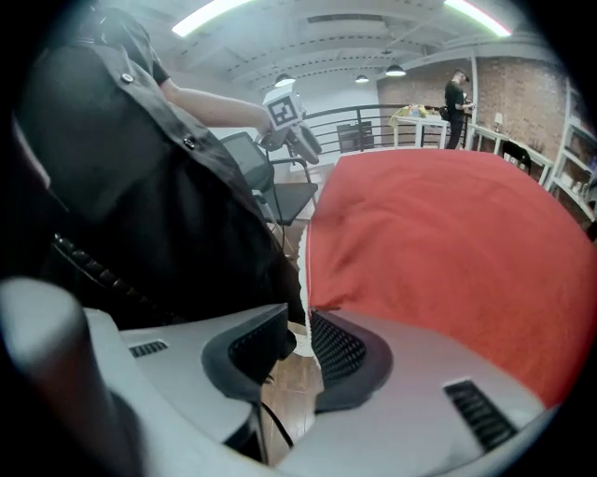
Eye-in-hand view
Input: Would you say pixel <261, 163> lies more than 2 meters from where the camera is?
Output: No
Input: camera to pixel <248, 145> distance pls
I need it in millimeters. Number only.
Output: 1007
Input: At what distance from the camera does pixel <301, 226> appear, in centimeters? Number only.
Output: 143.2
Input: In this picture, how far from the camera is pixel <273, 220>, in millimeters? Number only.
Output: 861
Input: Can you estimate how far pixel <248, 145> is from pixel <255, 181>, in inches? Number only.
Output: 12.4
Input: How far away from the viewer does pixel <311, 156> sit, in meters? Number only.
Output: 0.339
